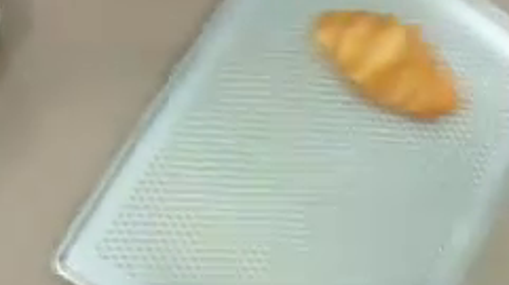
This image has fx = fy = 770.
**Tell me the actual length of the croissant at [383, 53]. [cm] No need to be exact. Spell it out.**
Thirteen centimetres

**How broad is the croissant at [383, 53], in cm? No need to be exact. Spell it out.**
Seven centimetres

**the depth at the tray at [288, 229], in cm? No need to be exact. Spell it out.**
Sixty-four centimetres

